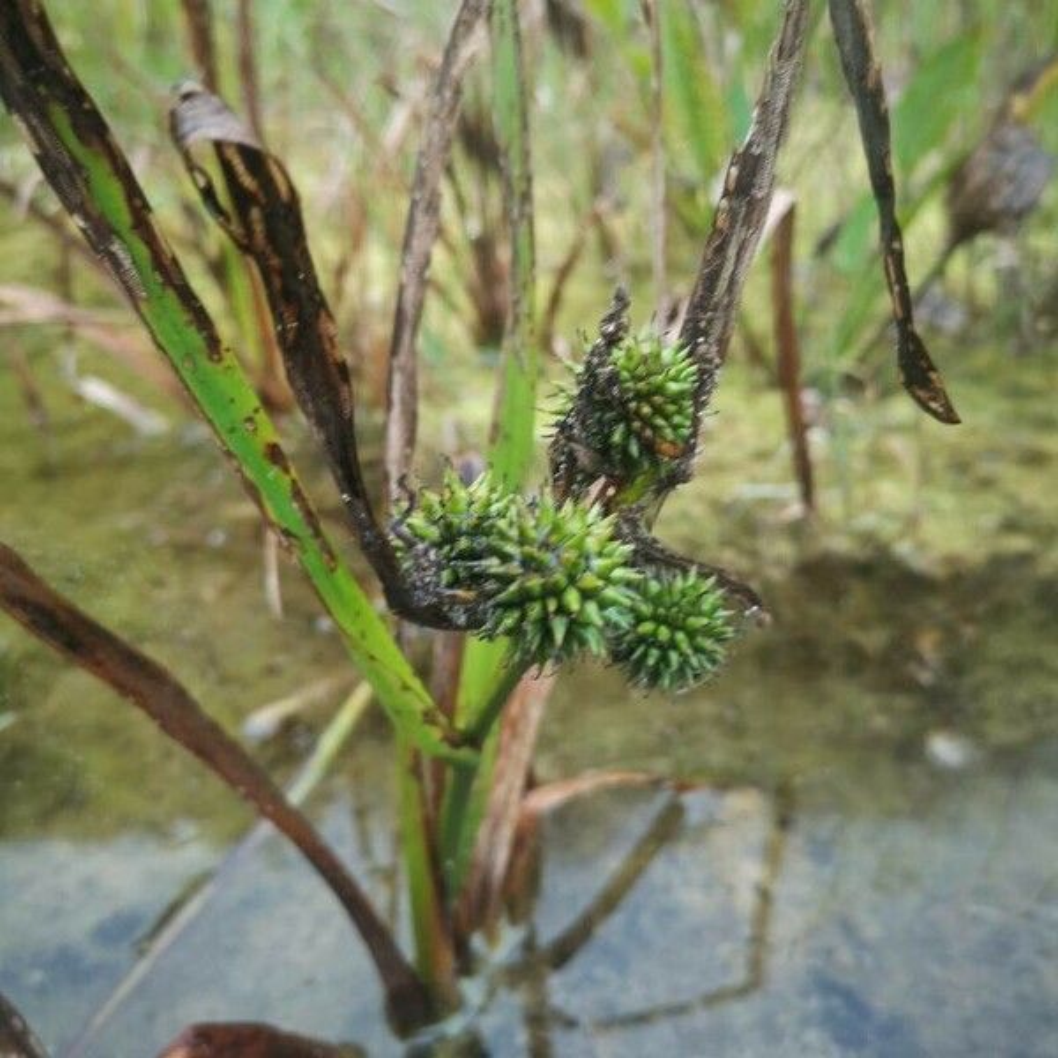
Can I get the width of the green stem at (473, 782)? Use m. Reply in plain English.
Measured across, the green stem at (473, 782) comes to 0.006 metres.
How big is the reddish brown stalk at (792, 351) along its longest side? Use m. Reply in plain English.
A ruler laid along the reddish brown stalk at (792, 351) would read about 0.062 metres.
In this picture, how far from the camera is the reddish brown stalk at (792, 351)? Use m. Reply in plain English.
The reddish brown stalk at (792, 351) lies at roughly 0.389 metres from the camera.
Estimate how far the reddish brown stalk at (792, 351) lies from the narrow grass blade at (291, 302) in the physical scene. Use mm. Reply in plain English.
distance from the narrow grass blade at (291, 302) to the reddish brown stalk at (792, 351) is roughly 183 millimetres
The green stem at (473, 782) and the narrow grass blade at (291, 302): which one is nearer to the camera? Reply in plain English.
Of the narrow grass blade at (291, 302) and the green stem at (473, 782), the one nearer the lens is the narrow grass blade.
